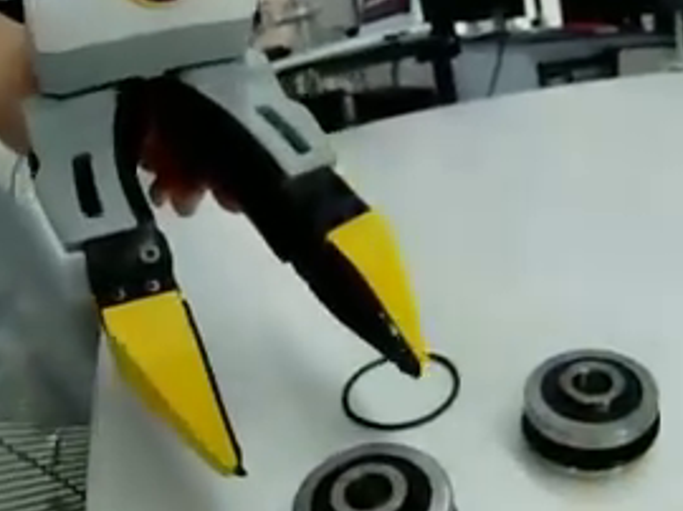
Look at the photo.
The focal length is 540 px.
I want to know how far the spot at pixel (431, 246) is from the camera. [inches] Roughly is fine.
12
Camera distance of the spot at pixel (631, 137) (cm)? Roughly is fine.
44
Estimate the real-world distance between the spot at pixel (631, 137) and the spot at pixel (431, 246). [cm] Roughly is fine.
29
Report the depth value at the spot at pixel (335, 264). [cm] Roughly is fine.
15
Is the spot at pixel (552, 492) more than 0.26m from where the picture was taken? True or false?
false
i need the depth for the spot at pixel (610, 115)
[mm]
542
